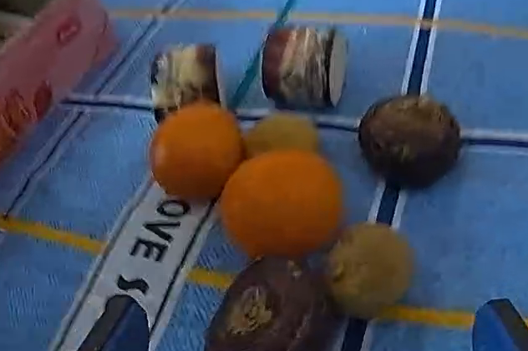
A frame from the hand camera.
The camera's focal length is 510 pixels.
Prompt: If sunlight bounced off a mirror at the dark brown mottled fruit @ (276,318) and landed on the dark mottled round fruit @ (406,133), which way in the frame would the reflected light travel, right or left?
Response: right

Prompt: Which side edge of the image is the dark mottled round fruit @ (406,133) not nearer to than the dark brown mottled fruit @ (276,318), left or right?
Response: left

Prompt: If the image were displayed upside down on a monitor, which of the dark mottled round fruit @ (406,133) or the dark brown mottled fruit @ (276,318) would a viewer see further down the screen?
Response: the dark mottled round fruit

